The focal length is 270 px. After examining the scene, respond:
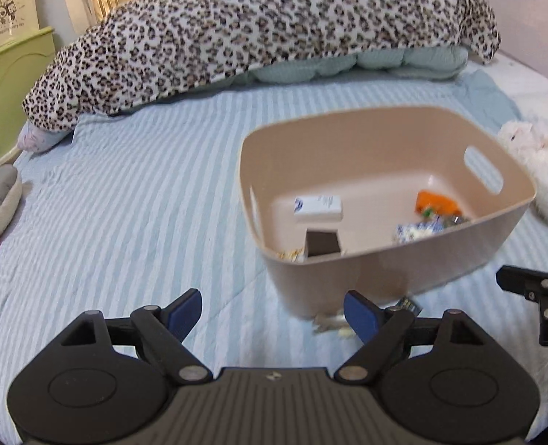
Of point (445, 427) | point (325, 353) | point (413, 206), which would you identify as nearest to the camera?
point (445, 427)

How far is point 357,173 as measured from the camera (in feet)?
1.197

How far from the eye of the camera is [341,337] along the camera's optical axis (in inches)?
9.34

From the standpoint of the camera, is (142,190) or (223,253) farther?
(142,190)

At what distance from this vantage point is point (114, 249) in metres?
0.339

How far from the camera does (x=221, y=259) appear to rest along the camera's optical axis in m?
0.314

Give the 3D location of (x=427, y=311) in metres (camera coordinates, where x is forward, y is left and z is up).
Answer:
(0.238, -0.158, -0.091)

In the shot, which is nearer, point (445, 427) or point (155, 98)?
point (445, 427)

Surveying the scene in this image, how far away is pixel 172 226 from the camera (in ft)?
1.173

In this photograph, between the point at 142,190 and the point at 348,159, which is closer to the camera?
the point at 348,159

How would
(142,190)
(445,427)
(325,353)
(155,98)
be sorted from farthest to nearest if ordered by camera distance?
(155,98)
(142,190)
(325,353)
(445,427)

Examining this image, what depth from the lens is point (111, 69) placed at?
0.570 m

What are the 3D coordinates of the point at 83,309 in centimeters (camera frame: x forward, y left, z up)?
(27.8, 24.9, -11.2)

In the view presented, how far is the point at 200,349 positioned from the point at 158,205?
0.764 ft

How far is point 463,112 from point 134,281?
0.753m

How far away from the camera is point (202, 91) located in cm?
66.5

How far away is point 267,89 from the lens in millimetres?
648

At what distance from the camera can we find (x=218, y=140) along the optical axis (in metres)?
0.500

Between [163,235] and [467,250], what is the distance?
1.172ft

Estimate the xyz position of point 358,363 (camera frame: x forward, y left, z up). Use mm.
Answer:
(63, -23, -37)

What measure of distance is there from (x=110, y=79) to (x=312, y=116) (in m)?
0.638

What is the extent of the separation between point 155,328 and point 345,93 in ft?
2.189

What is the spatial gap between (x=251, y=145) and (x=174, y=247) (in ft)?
0.530
